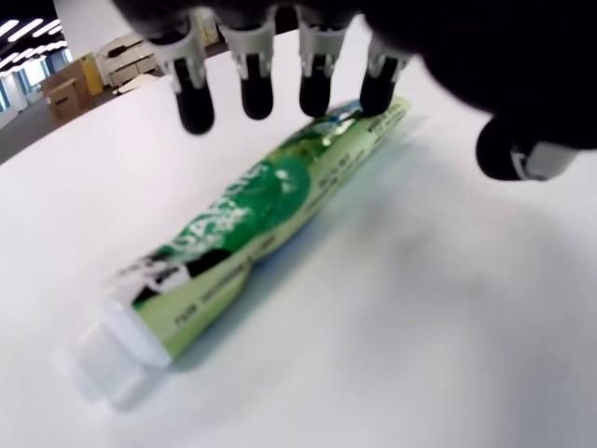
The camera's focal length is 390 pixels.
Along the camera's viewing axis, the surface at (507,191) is 5 in out.
